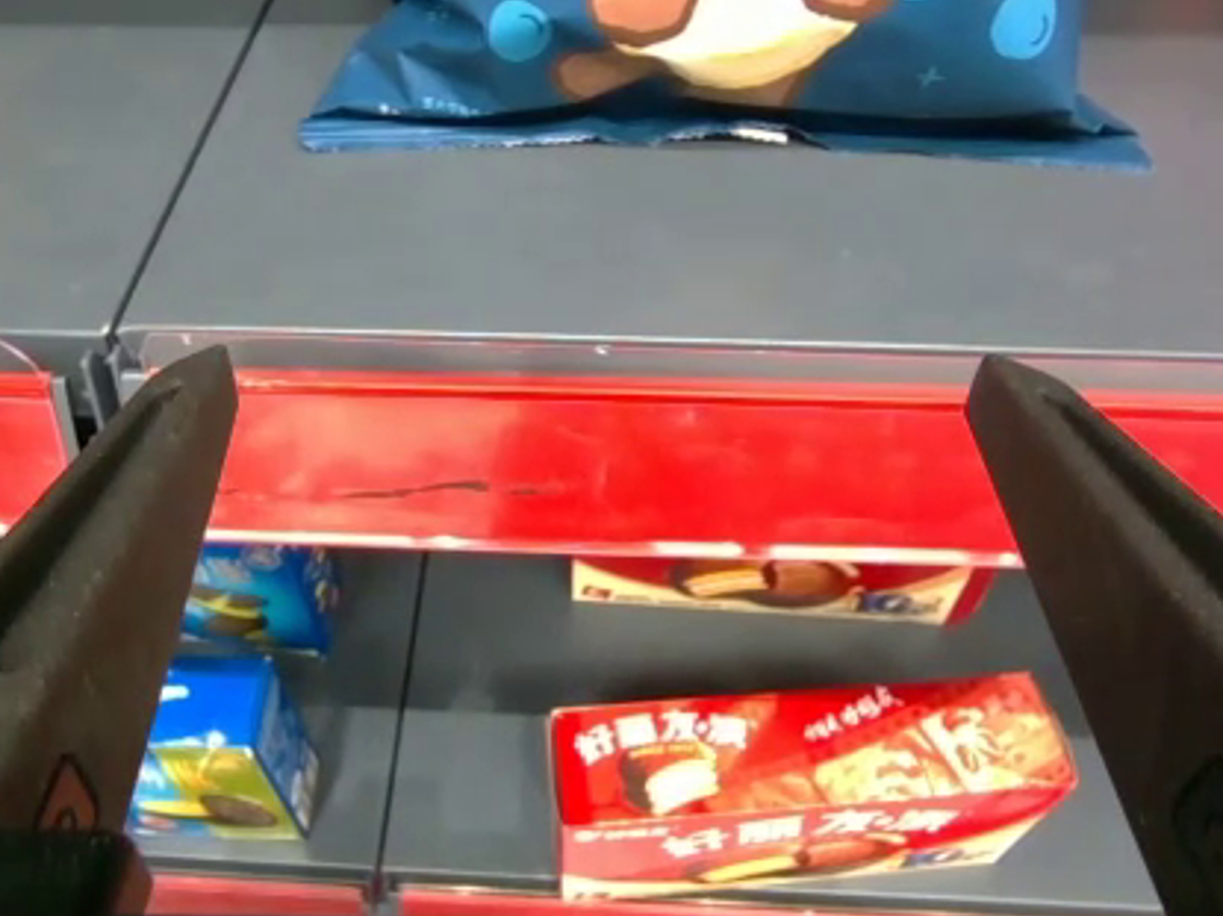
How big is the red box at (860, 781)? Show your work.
Real size ≈ 24.6 cm
Opposite edges: (558, 806), (1069, 764)
Size in pixels = √((1069 − 558)² + (806 − 764)²) = 513 px
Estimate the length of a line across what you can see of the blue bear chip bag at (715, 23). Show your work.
Real size ≈ 17.3 cm
Opposite edges: (378, 23), (1080, 23)
Size in pixels = 1080 − 378 = 702 px
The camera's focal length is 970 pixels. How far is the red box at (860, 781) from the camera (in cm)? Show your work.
Distance = focal length × real size / size in pixels = 970 × 24.6 / 513 = 46.5 cm
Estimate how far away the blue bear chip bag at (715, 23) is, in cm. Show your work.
Distance = focal length × real size / size in pixels = 970 × 17.3 / 702 = 23.9 cm
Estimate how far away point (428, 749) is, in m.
0.564
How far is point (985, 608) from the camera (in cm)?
61.4
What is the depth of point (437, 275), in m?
0.224
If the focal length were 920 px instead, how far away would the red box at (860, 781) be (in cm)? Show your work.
Distance = focal length × real size / size in pixels = 920 × 24.6 / 513 = 44.1 cm
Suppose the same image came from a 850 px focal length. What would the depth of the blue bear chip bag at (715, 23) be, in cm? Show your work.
Distance = focal length × real size / size in pixels = 850 × 17.3 / 702 = 20.9 cm
